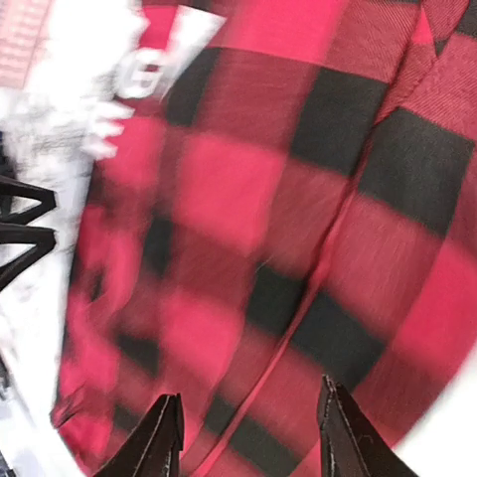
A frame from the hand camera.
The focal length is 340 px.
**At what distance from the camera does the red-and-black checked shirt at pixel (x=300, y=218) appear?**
about 0.127 m

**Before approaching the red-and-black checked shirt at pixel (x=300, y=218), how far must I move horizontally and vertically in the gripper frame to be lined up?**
0.023 m to the right, 0.038 m up

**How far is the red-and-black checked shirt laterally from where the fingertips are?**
0.023 m to the right

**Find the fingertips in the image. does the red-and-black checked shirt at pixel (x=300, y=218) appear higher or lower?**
higher

